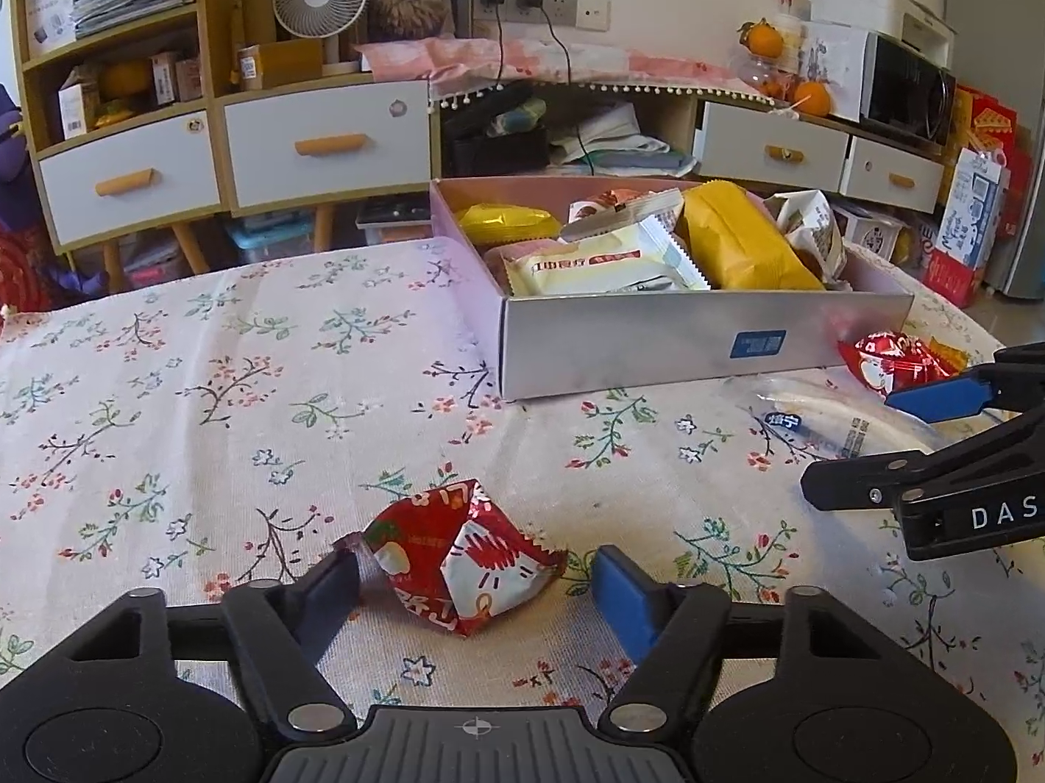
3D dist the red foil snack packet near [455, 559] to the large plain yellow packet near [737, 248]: 8 inches.
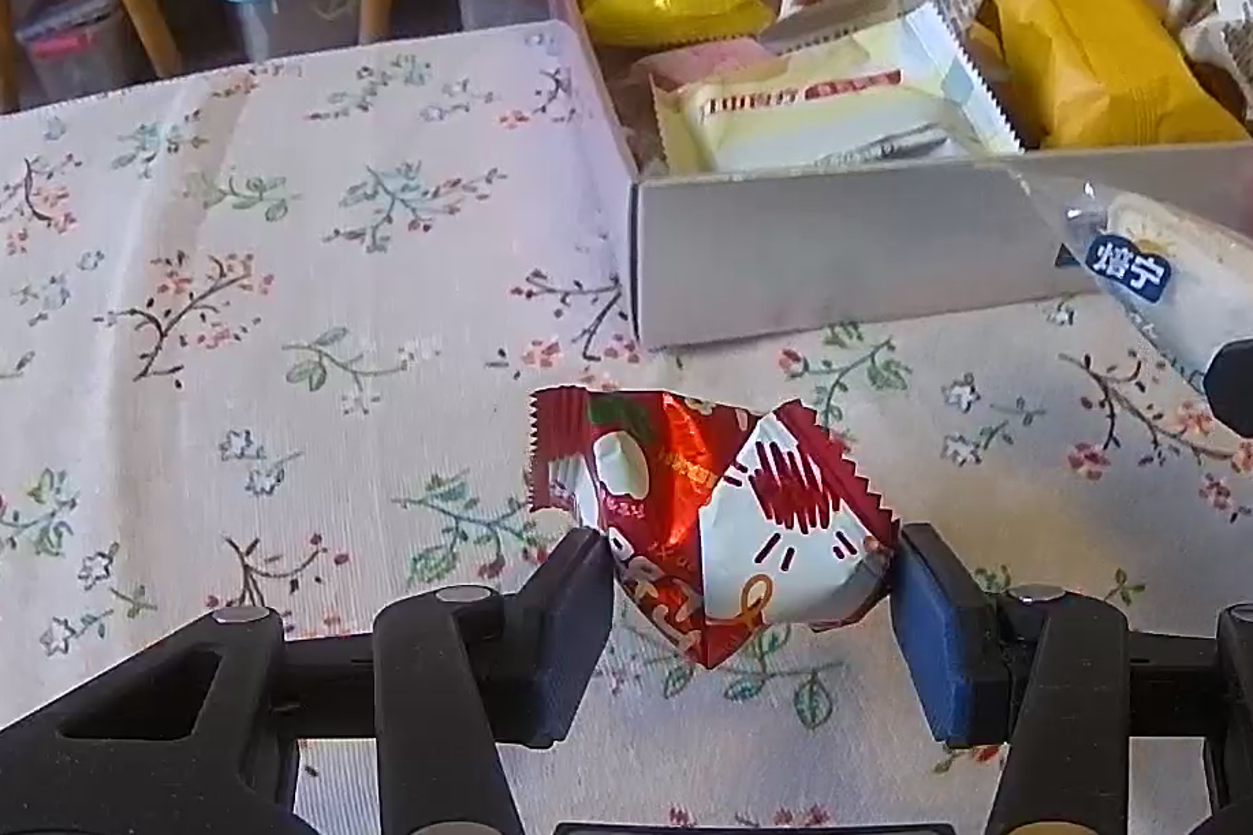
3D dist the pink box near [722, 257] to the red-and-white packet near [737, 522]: 4 inches.
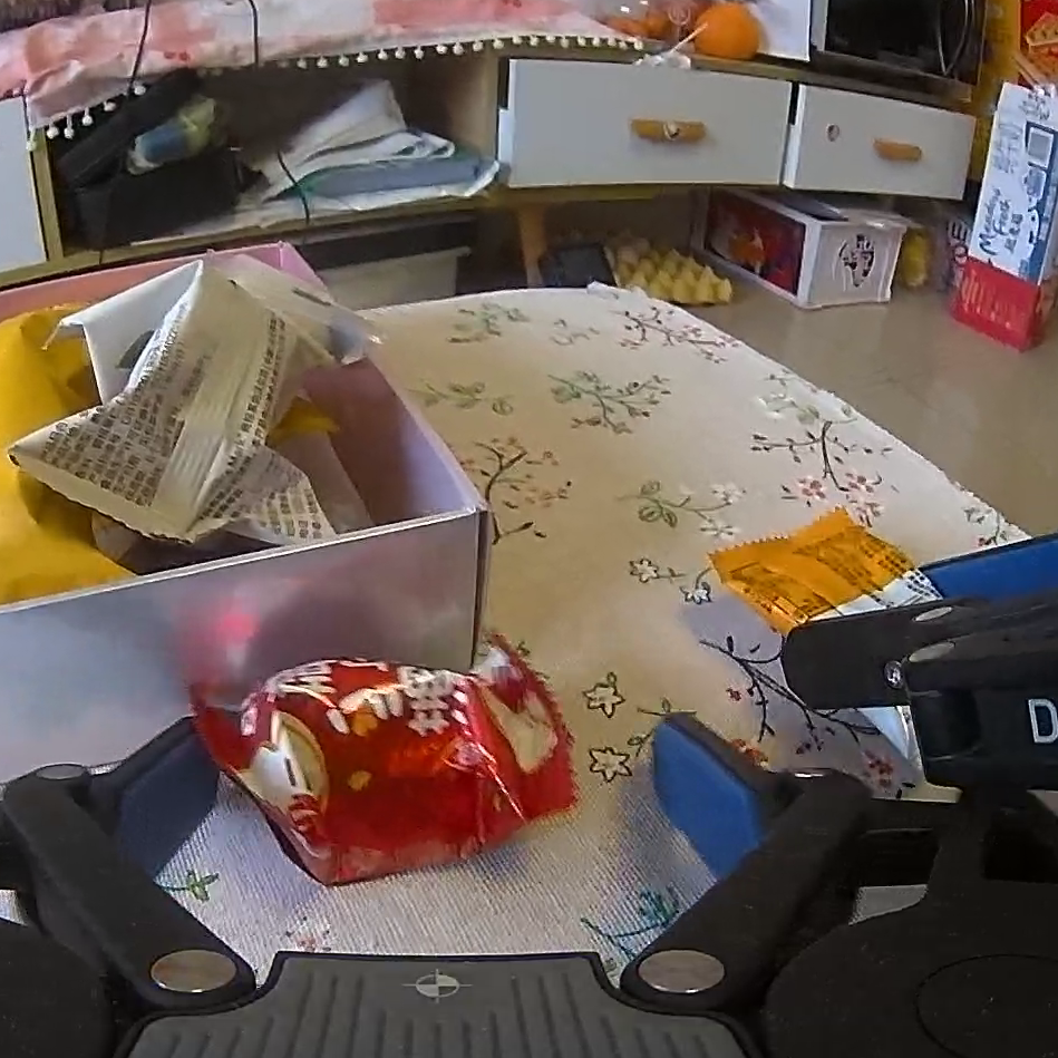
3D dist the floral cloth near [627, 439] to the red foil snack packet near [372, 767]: 7 inches.
